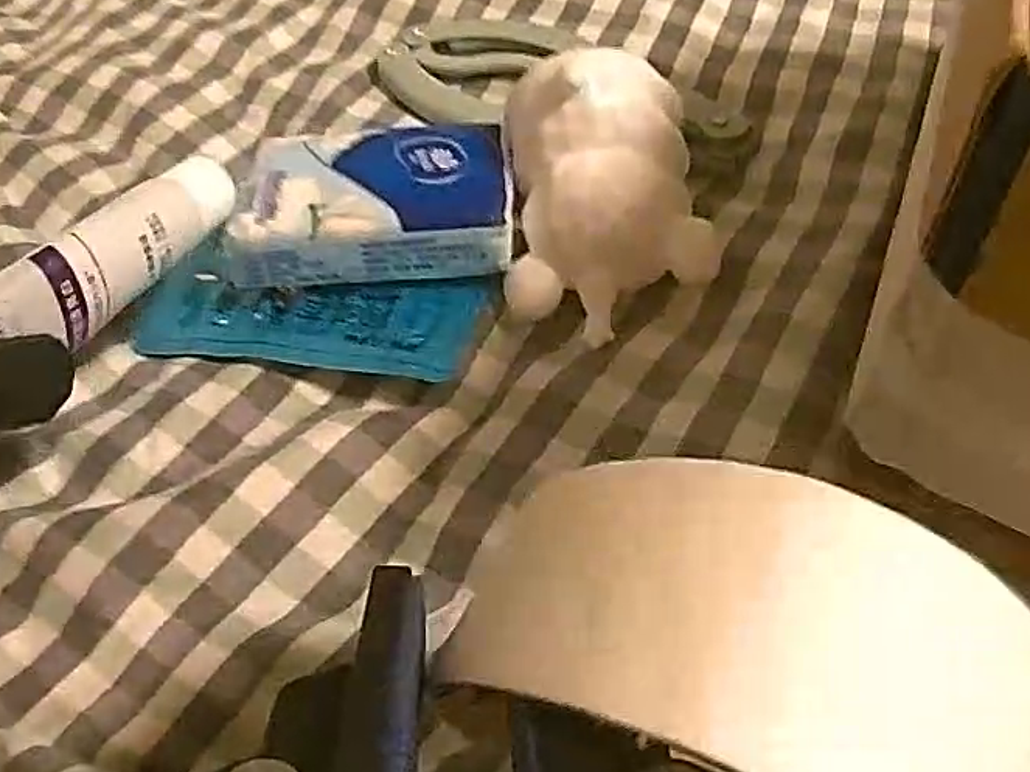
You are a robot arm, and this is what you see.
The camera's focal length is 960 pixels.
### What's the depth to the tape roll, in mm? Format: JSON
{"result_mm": 87}

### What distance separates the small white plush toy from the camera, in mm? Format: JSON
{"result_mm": 238}

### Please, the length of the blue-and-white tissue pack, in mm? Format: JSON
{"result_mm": 71}

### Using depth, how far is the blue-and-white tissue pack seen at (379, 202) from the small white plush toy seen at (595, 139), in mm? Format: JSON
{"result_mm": 57}

